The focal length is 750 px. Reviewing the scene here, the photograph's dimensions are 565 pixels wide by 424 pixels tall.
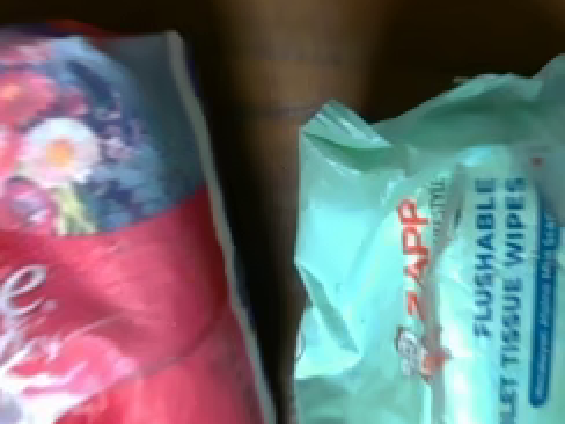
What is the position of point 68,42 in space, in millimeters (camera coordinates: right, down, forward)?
(-38, -30, 141)

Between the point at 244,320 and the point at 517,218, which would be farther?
the point at 244,320

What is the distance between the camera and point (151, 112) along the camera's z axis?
14.9 centimetres

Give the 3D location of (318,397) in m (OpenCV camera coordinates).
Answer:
(0.009, 0.043, 0.173)

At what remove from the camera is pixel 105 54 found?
0.472 feet

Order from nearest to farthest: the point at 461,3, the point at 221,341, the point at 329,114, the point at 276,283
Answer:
the point at 329,114 < the point at 221,341 < the point at 461,3 < the point at 276,283

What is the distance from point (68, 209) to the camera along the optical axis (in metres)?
0.145

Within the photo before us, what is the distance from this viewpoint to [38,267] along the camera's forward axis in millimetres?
148

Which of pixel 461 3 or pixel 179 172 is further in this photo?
pixel 461 3

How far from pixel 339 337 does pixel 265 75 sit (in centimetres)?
6.7

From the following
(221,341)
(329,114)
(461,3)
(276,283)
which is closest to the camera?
(329,114)

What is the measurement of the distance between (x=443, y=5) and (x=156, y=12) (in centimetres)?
7.0

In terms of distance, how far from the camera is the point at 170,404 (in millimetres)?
151

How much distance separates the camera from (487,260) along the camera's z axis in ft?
0.474

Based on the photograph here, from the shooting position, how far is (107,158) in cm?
14.4

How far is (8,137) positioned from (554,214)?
10.5 centimetres

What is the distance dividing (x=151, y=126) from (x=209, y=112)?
0.046 meters

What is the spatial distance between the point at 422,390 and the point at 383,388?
1.1 cm

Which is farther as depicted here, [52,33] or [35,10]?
[35,10]

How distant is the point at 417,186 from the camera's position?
14.0cm

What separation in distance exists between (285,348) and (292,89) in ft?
0.224

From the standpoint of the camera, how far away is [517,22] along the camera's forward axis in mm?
175

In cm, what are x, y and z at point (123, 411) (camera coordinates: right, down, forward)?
(-3.1, 4.0, 15.1)
